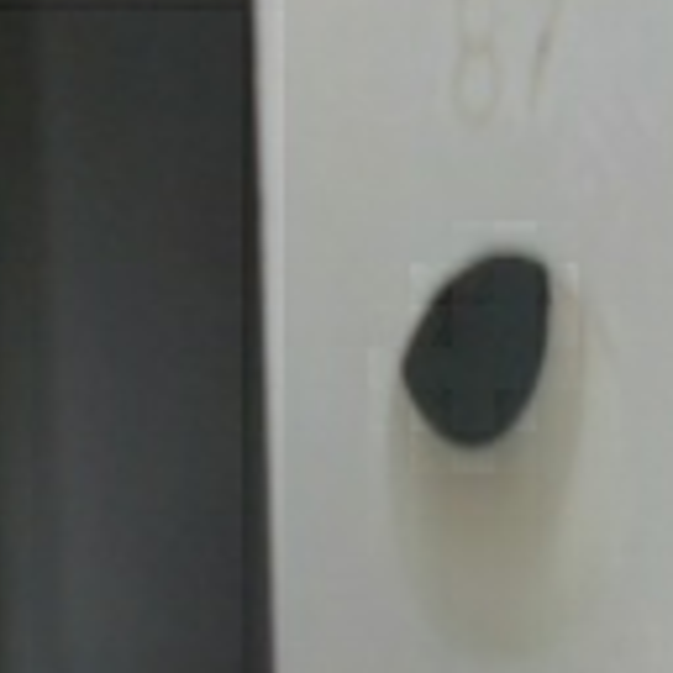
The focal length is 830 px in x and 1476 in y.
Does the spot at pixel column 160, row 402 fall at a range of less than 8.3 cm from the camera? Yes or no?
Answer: No.
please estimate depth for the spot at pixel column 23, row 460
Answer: 20.0 cm.
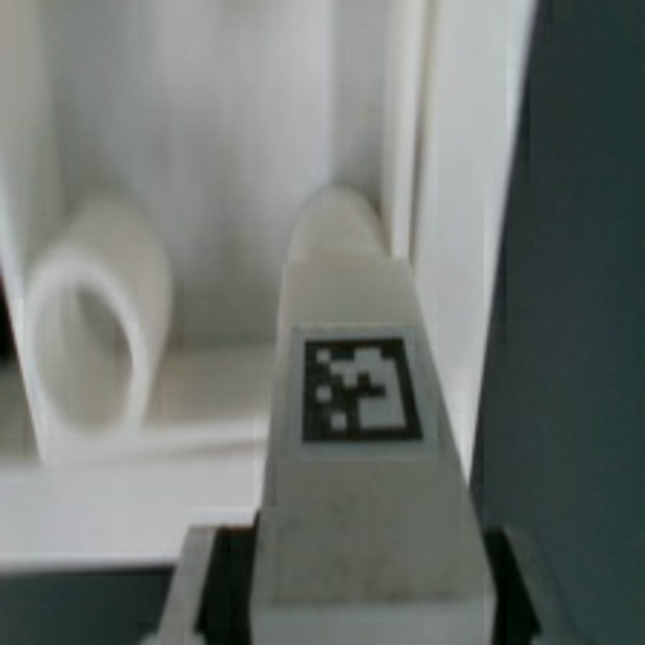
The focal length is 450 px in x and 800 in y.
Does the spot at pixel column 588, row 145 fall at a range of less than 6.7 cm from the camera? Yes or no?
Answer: No.
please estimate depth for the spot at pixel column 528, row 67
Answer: 13.4 cm.
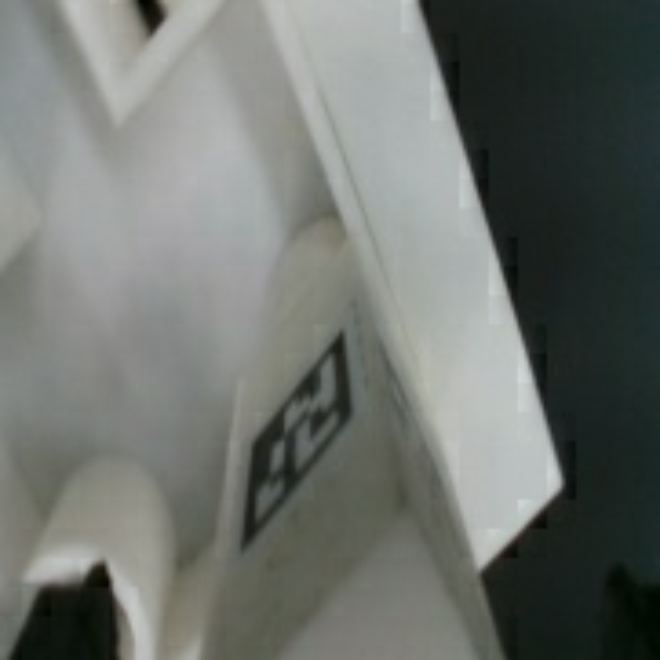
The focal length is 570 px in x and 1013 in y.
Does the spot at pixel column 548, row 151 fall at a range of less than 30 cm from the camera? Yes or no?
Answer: Yes.
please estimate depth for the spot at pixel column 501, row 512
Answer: 13.4 cm.
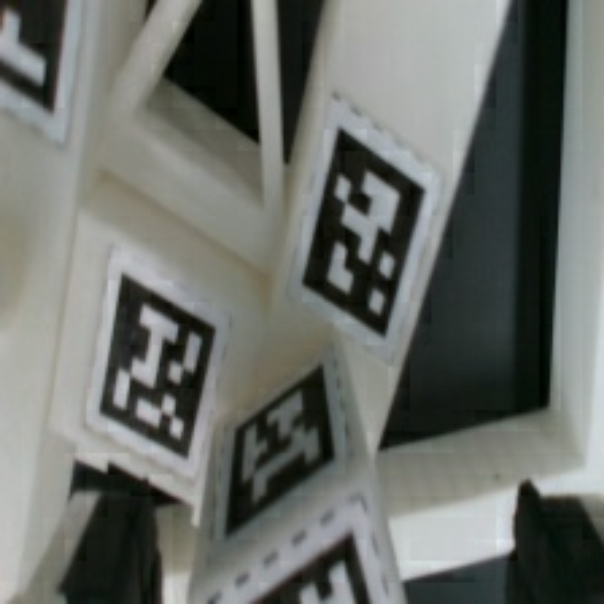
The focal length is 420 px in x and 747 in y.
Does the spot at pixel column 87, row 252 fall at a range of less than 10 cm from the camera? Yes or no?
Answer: Yes.
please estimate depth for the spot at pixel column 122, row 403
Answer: 9.1 cm.
